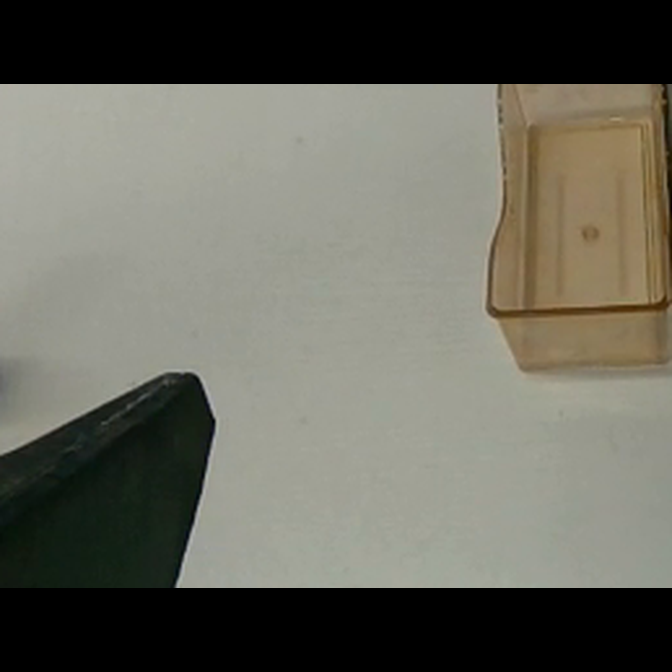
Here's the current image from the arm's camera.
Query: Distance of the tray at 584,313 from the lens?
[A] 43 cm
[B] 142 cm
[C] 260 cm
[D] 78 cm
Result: [A]
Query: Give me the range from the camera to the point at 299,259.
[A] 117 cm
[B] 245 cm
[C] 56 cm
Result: [C]
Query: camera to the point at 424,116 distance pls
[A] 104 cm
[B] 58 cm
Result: [B]
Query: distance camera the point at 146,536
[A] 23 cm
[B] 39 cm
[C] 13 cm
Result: [C]
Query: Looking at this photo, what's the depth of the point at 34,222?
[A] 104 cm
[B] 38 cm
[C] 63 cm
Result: [C]
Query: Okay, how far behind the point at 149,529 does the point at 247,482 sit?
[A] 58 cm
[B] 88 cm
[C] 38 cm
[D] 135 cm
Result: [C]
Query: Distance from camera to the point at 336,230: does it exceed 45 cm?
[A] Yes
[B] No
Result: [A]
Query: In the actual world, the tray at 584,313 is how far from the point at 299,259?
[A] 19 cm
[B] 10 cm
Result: [A]
